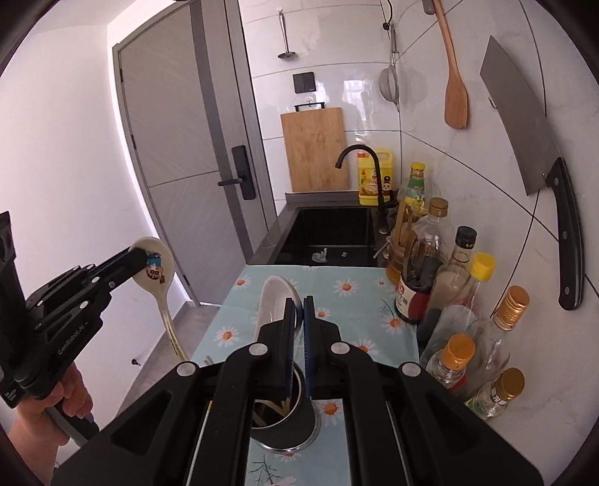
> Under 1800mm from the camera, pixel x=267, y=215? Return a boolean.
True
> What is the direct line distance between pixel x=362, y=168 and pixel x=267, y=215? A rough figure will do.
approx 54cm
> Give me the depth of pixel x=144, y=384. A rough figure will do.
Looks like 113cm.
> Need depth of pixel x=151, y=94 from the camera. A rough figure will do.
That's 87cm.
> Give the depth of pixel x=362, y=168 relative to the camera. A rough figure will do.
I'd say 86cm.
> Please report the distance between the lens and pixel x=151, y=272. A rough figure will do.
The depth is 16cm.
